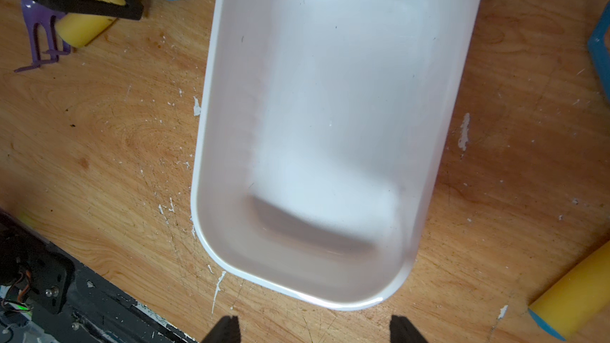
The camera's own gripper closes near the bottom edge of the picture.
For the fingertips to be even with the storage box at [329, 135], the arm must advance 15.3 cm.
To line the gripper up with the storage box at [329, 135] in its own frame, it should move 0.7 cm to the right and 3.7 cm up.
